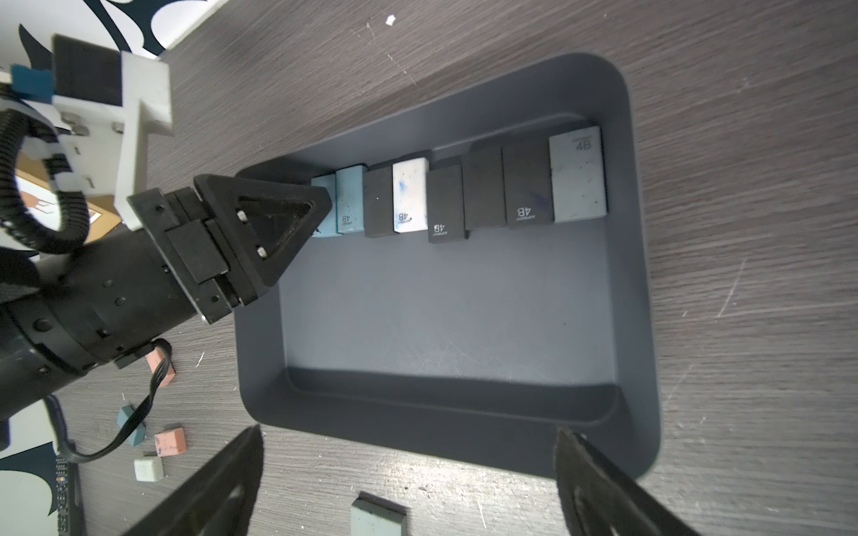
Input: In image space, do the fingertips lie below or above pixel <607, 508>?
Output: Above.
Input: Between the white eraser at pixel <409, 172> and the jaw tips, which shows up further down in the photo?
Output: The jaw tips.
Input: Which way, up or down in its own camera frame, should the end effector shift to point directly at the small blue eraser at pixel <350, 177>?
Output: Up.
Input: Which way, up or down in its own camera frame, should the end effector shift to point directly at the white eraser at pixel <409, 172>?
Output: Up.
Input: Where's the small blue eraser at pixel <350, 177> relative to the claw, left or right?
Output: Left.
